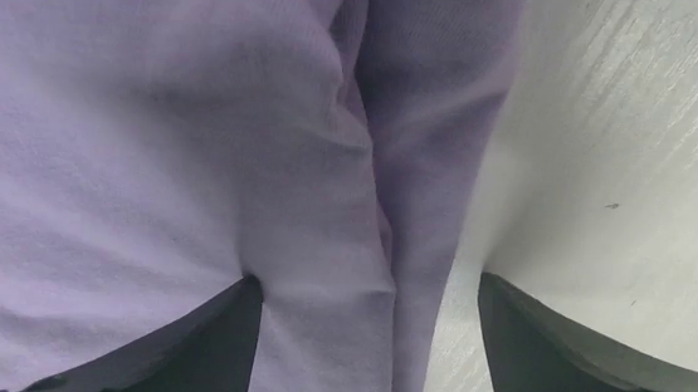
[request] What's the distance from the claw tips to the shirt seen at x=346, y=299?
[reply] Approximately 12 mm.
